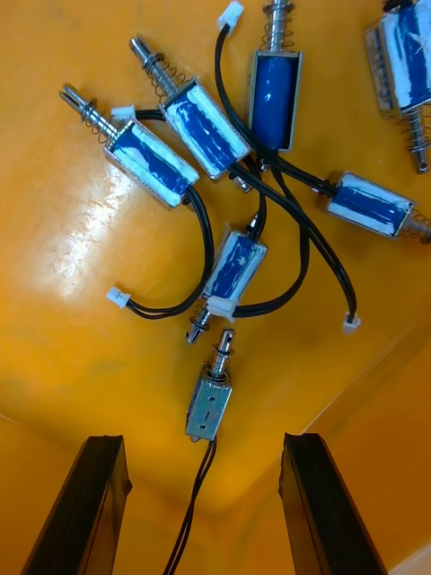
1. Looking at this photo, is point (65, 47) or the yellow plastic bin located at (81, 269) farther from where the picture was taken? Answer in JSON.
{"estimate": "yellow plastic bin located at (81, 269)"}
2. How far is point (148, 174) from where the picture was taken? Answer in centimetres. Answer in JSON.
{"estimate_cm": 11.8}
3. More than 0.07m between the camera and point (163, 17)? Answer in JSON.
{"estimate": true}
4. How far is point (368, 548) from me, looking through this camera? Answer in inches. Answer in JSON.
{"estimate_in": 2.6}
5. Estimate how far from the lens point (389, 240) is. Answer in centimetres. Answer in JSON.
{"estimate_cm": 14.1}
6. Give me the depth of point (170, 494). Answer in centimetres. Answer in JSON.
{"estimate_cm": 18.6}
